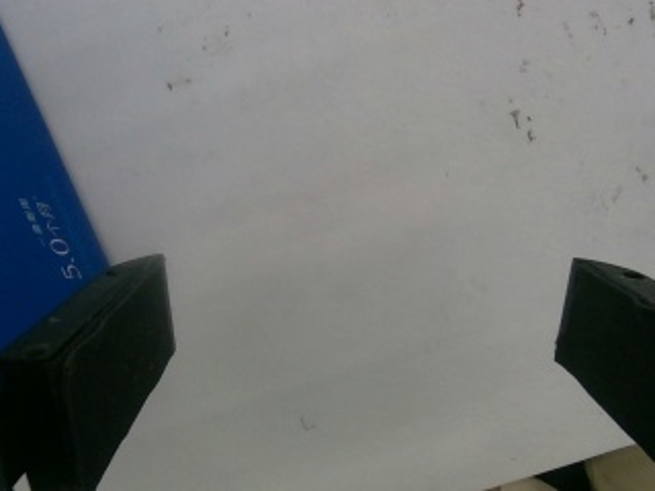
1. How much distance separates the camera from the bare white sheet at column 367, row 185? Reply in plain English.
About 0.190 metres.
2. What distance is pixel column 154, row 350 from the camera at? Reply in plain English.
It's roughly 0.088 metres from the lens.
3. Quick one: depth of pixel column 479, row 74? Reply in plain English.
Maybe 0.184 metres.
4. Checking: how far is pixel column 553, row 25 from my camera right now? Reply in plain English.
Roughly 0.181 metres.
5. What's the z-distance of pixel column 408, row 397 from the camera? Reply in plain English.
I'd say 0.205 metres.
6. What is the direct line distance between the bare white sheet at column 367, row 185 and pixel column 256, row 279? Reply in plain English.
It's about 0.063 metres.
